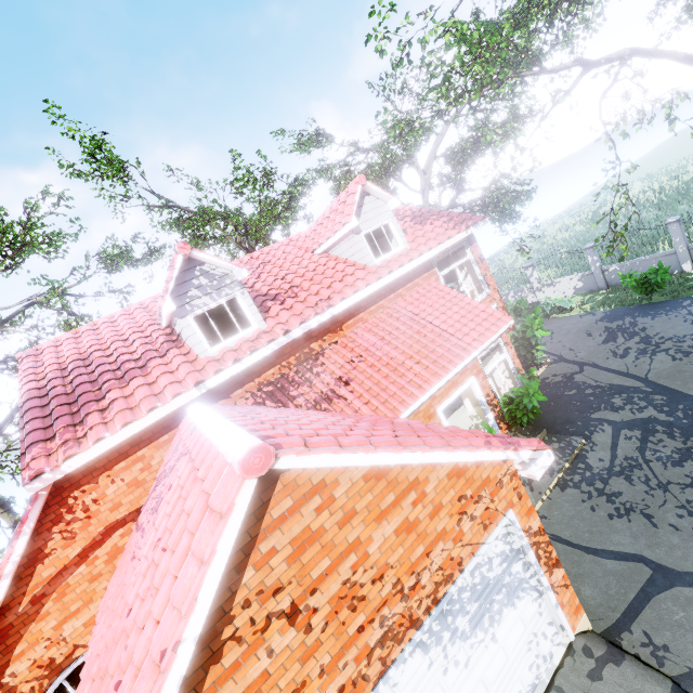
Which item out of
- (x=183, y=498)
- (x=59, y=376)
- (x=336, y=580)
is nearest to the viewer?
(x=336, y=580)

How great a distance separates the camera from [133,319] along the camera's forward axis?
37.6ft

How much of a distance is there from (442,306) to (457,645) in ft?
29.2

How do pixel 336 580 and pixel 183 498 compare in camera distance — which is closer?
pixel 336 580

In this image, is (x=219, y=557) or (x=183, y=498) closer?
(x=219, y=557)

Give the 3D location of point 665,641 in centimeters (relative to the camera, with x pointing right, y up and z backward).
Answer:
(473, -438, -514)

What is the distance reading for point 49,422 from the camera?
25.9 ft

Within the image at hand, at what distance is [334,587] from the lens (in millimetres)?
3658

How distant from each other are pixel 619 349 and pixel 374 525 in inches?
514

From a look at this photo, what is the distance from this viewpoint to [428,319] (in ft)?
36.7

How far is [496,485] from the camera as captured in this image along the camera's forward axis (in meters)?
4.93

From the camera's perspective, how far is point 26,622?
6871 millimetres

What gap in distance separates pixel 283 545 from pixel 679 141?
308ft

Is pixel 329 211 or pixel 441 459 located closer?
pixel 441 459

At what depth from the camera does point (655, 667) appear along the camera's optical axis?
4.95 m

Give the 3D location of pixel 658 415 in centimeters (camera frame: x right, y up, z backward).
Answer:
(811, -178, -899)

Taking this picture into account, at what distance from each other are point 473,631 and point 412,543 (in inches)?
70.6

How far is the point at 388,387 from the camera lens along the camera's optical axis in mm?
9234

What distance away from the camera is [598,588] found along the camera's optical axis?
20.2ft

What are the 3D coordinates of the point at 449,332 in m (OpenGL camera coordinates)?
(3.19, 0.42, -10.68)

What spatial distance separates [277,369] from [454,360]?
4.97 meters

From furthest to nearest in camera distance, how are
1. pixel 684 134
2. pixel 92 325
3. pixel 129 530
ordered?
pixel 684 134, pixel 92 325, pixel 129 530

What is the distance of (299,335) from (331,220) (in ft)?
16.6
